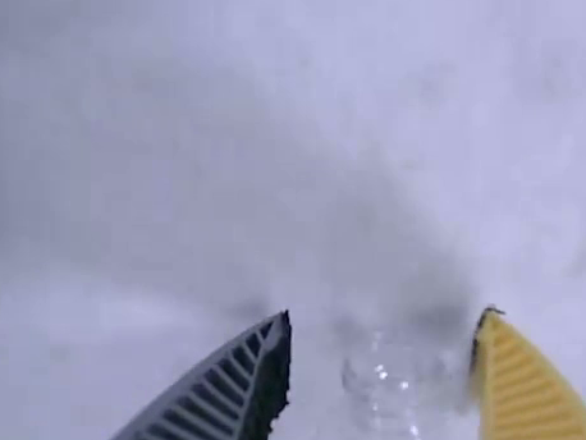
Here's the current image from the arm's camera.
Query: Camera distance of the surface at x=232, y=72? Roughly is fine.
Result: 11 centimeters
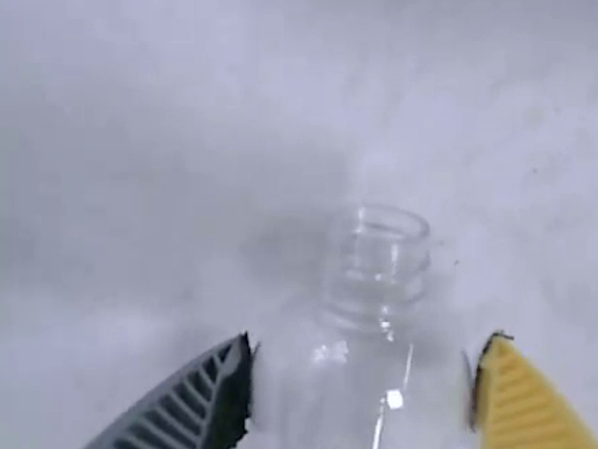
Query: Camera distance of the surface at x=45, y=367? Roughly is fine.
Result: 14 centimeters
